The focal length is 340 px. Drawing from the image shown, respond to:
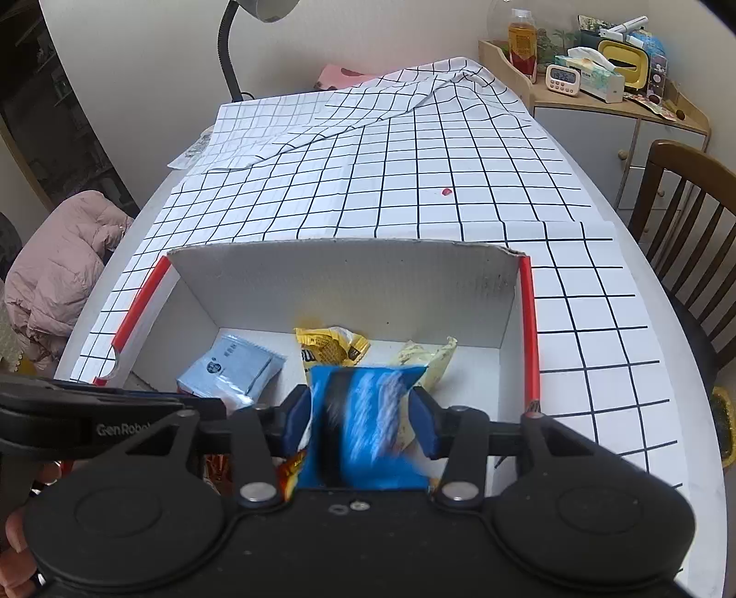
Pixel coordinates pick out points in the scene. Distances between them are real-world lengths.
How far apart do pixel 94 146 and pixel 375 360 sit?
339.9 cm

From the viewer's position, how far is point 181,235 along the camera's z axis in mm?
473

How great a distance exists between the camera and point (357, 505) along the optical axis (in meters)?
0.06

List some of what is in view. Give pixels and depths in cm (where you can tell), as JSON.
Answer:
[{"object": "desk lamp", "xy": [223, 48], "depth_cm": 56.6}, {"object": "pink jacket", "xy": [55, 267]}, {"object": "wooden chair", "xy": [686, 203]}, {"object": "side cabinet", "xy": [594, 111], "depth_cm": 50.8}, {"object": "blue snack bag", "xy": [364, 414], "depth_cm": 13.5}, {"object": "cream packet", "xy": [428, 360]}]

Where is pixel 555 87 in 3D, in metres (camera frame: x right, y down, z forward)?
(0.423, -0.493, 0.535)

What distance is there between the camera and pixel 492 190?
400 mm

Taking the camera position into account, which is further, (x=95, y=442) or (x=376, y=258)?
(x=376, y=258)

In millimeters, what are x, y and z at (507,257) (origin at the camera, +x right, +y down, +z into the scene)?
(89, -34, 194)

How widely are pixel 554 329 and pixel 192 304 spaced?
0.33 metres

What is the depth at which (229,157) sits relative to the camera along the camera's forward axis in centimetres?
61.3

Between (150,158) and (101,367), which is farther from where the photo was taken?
(150,158)

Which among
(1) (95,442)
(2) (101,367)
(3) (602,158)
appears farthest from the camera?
(3) (602,158)

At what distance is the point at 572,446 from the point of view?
7.1 cm

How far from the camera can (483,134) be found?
49.6cm

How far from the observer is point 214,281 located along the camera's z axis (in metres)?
0.28

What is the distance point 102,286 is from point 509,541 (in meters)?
0.62

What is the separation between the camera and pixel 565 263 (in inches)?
12.18

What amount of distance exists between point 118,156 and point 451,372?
1.30m
